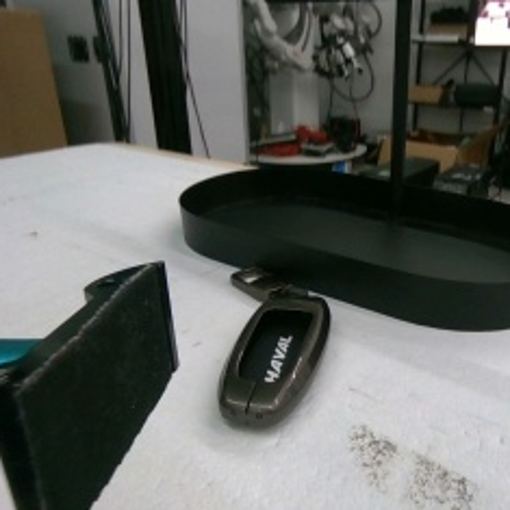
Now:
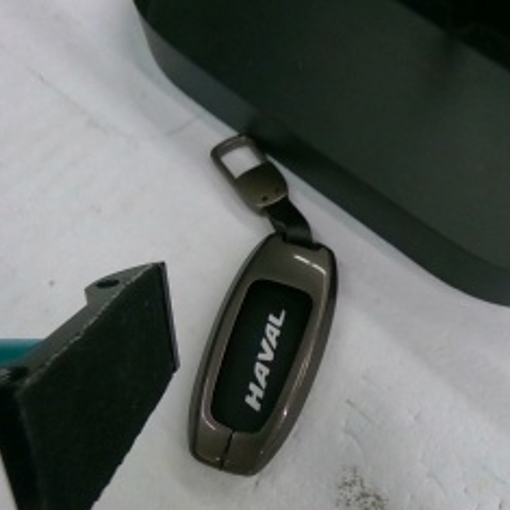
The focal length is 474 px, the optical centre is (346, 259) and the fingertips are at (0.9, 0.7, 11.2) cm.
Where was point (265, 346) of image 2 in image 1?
[278, 351]
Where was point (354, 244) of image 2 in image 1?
[341, 311]
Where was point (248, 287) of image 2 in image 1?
[261, 315]
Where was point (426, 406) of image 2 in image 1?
[418, 387]
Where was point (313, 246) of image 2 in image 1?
[310, 298]
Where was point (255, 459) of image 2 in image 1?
[274, 399]
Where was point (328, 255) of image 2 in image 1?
[322, 302]
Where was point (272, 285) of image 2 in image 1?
[280, 314]
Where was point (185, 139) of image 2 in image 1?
[212, 277]
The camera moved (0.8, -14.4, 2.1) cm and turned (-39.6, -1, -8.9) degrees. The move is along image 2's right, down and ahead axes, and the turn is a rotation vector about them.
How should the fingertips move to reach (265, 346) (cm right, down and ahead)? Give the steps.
Match in image 1: (278, 351)
Lens distortion: small
Corrected for the turn = (278, 351) rotated by (39.6, 1, 8.9) degrees = (292, -11)
Parallax in y = -11 - 346 = -357 px
Pixels from centre = -11 - 259 = -270 px
Depth = (focal length * move down - pixels from centre * move ahead) / parallax = (474 * (-14.4) - (-270) * 2.1) / (-357) = (-6825.6 - (-567)) / (-357) = -6258.6 / (-357) = 17.5 cm
Right of the camera = (x - centre x) * depth / focal length = (265 - 346) * 17.5 / 474 = -3.0 cm
Down from the camera = (y - centre y) * depth / focal length = (346 - 259) * 17.5 / 474 = 3.2 cm
From the fingertips = (right, down, depth) - fingertips = (-3.0, 3.2, 17.5) - (0.9, 0.7, 11.2) = (-3.9, 2.5, 6.3) cm
Between the fingers? no
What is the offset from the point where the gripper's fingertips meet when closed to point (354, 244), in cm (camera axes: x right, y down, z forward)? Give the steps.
Match in image 1: (341, 311)
Lens distortion: small
Corrected for the turn = (341, 311) rotated by (39.6, 1, 8.9) degrees = (370, -52)
Parallax in y = -52 - 244 = -296 px
Pixels from centre = -52 - 259 = -311 px
Depth = (focal length * move down - pixels from centre * move ahead) / parallax = (474 * (-14.4) - (-311) * 2.1) / (-296) = (-6825.6 - (-653.1)) / (-296) = -6172.5 / (-296) = 20.9 cm
Right of the camera = (x - centre x) * depth / focal length = (354 - 346) * 20.9 / 474 = 0.4 cm
Down from the camera = (y - centre y) * depth / focal length = (244 - 259) * 20.9 / 474 = -0.7 cm
From the fingertips = (right, down, depth) - fingertips = (0.4, -0.7, 20.9) - (0.9, 0.7, 11.2) = (-0.5, -1.4, 9.7) cm
Between the fingers? no
